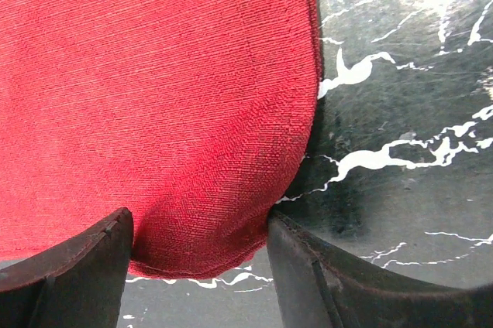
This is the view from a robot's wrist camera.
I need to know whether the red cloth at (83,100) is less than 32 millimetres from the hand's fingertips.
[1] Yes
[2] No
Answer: 2
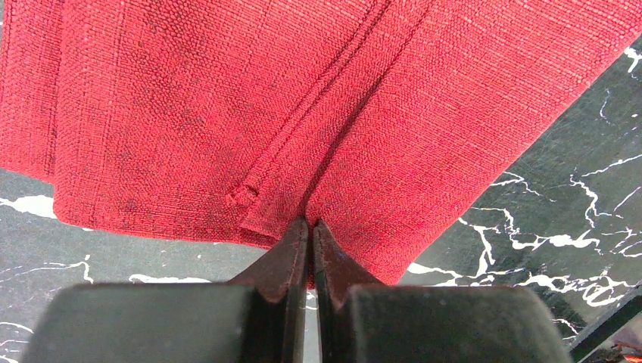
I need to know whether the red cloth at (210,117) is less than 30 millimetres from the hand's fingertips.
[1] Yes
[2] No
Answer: 2
